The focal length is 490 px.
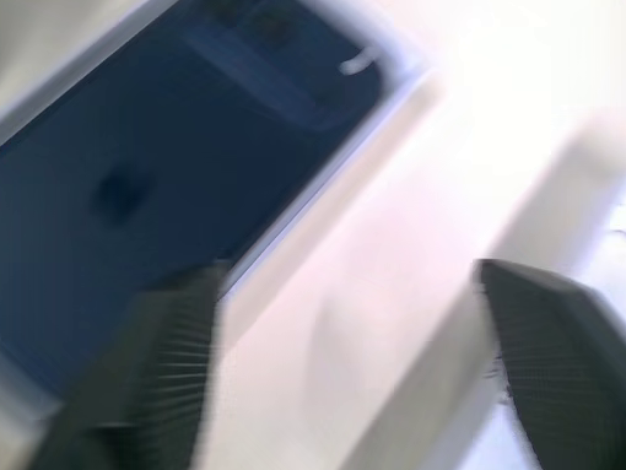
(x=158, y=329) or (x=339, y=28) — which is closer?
(x=158, y=329)

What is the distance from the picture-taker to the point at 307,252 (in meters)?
0.158

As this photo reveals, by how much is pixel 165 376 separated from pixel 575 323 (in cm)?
5.9

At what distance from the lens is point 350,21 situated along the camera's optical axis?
0.597 feet

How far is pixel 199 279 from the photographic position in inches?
3.36

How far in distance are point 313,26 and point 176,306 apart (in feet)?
0.448

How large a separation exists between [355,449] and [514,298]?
0.274 ft

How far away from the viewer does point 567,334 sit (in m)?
0.070

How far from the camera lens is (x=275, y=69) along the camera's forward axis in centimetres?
16.7

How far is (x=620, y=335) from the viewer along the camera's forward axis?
69 millimetres

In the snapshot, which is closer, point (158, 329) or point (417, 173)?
point (158, 329)

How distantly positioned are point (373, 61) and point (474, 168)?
0.180 ft

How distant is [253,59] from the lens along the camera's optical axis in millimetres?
167

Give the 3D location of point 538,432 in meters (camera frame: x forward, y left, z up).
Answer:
(0.076, -0.036, -0.031)

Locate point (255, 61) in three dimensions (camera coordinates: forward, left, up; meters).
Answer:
(0.167, 0.020, 0.059)

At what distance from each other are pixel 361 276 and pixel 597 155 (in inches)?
4.43

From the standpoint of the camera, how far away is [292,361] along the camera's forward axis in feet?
0.491

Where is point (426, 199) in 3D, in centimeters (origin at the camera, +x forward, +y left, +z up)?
(17.4, -4.1, 1.3)

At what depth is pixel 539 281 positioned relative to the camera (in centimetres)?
8.2
